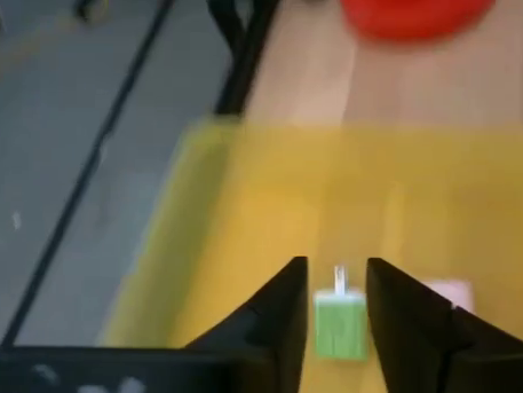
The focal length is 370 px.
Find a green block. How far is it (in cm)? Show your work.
Position in the image: (340, 309)
Opposite edges: (340, 295), (341, 358)
Apparent size = sqrt((341 - 340)^2 + (358 - 295)^2) = 63 px
Actual size ≈ 3.5 cm
Distance from the camera = focal length * actual size / apparent size = 370 * 3.5 / 63 = 20.6 cm
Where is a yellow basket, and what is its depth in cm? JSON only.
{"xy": [475, 205], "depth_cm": 24.3}
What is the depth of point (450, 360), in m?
0.065
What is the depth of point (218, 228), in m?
0.288
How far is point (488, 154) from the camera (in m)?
0.225
